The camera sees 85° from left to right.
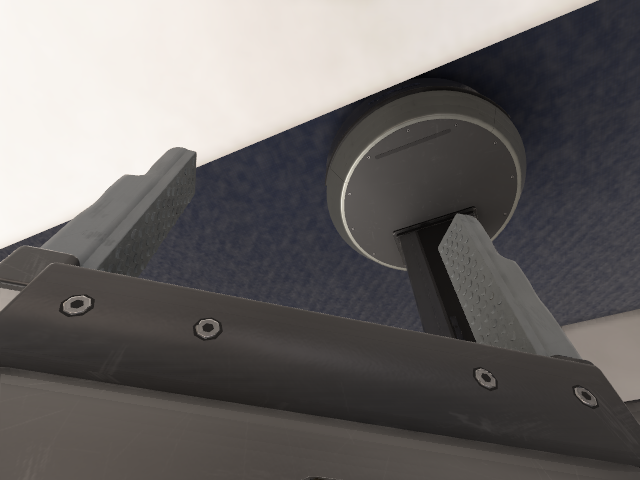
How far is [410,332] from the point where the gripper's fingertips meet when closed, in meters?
0.091

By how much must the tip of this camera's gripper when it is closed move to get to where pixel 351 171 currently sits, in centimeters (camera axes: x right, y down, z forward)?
(7.9, -16.1, 75.8)

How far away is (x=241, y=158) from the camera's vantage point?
1.166 metres

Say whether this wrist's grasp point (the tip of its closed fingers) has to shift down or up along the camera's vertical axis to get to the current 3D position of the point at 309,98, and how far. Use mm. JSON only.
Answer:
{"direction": "up", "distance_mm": 112}

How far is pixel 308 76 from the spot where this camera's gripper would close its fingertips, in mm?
200

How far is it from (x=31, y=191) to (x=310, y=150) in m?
0.848

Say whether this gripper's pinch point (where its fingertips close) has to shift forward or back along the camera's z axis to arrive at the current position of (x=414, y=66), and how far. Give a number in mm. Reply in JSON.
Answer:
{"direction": "forward", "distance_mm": 150}

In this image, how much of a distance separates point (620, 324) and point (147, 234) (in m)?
1.950

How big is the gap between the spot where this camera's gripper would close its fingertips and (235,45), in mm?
217

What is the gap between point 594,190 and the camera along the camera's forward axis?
3.929ft

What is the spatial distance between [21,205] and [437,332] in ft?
2.250

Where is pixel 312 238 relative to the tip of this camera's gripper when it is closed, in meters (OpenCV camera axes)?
(-0.032, 0.010, 1.192)

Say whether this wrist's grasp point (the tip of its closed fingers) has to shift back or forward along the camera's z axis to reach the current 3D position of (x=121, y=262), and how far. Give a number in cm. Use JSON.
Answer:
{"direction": "back", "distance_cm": 6.1}

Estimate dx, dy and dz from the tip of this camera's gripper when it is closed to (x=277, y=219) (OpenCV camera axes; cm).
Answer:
(-16.0, -6.0, 114.7)

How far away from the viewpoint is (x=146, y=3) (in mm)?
279

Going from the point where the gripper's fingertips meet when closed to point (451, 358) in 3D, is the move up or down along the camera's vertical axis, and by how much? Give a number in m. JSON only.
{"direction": "down", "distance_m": 0.038}

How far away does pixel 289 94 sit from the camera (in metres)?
0.315

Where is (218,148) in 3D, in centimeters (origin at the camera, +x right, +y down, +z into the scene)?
(-10.1, -9.1, 34.9)

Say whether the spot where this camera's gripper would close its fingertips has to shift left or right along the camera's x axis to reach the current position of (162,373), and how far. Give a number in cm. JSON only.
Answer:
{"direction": "left", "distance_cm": 2.6}

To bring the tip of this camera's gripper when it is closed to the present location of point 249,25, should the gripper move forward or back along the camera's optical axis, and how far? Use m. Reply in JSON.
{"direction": "forward", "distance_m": 0.134}
